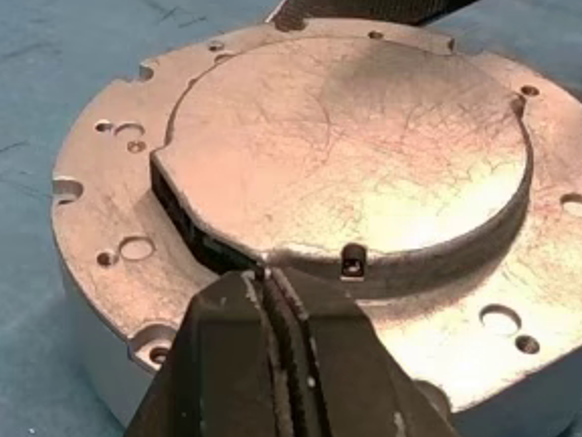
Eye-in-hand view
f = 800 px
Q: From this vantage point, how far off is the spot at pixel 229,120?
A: 13 centimeters.
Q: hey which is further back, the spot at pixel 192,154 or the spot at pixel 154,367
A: The spot at pixel 192,154.
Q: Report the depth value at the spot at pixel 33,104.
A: 22 centimeters.
